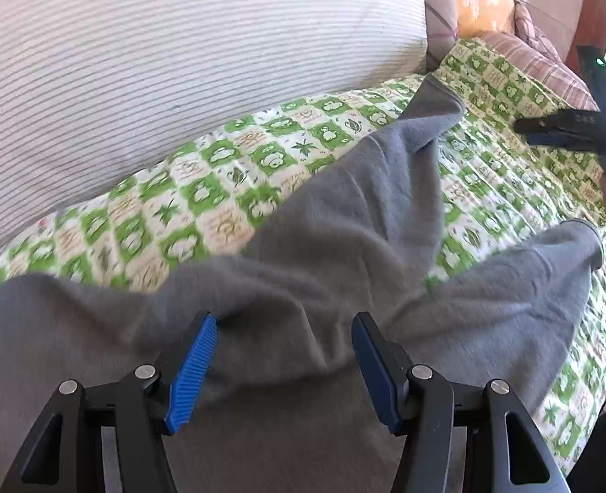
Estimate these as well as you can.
1. What's the range from the camera to the surface at (451,47)?
(1) 21.7 cm
(2) 45.7 cm
(3) 96.2 cm
(2)
2. How far is the surface at (428,65) from where the picture was taken?
(1) 33.4 cm
(2) 50.3 cm
(3) 75.8 cm
(2)
3. Which has the larger distance to the camera, the surface at (423,84) or the surface at (302,426)?
(1) the surface at (302,426)
(2) the surface at (423,84)
(2)
4. Tell me the distance from the viewpoint to the surface at (174,18).
(1) 10.6 cm
(2) 45.3 cm
(3) 21.9 cm
(4) 5.1 cm
(3)
5. How far from the camera would you say the surface at (518,197) is?
(1) 39.3 cm
(2) 27.1 cm
(3) 57.0 cm
(2)
6. Give the depth of the surface at (493,171) relative to the camera.
(1) 8.7 cm
(2) 16.0 cm
(3) 29.4 cm
(4) 4.7 cm
(3)
